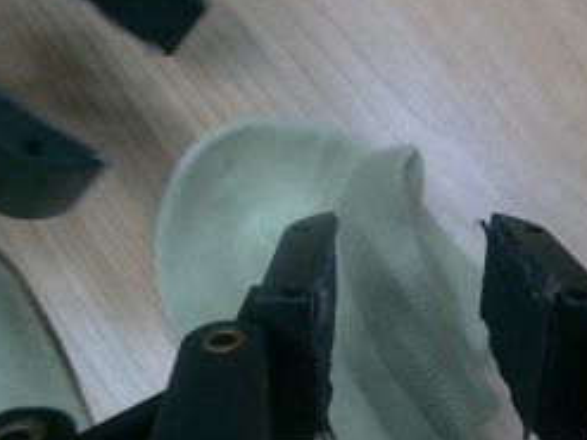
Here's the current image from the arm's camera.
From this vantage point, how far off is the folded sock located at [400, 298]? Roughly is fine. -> 10 cm
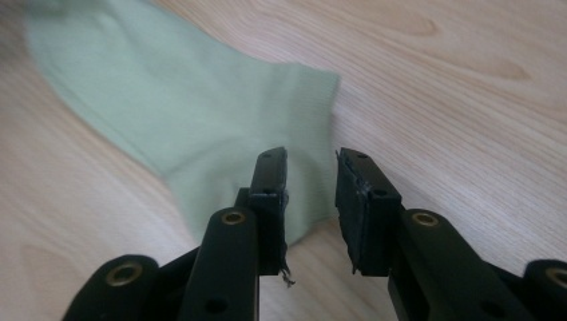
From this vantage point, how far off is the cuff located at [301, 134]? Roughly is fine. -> 14 cm
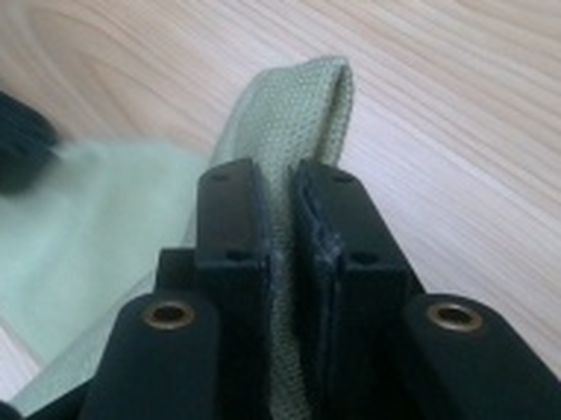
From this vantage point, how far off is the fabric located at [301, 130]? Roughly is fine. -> 10 cm
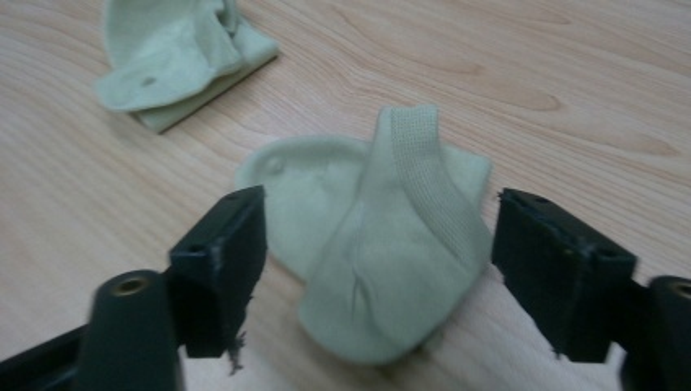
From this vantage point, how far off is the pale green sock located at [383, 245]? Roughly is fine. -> 12 cm
